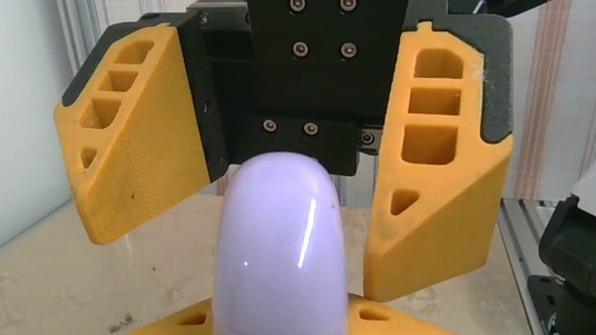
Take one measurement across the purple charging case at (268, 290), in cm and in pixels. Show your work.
Physical size ~ 1.9 cm
Edges: (213, 290), (345, 290)
Size in pixels = 345 - 213 = 132 px
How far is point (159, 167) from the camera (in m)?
0.126
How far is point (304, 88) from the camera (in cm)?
15.1
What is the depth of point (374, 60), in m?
0.137
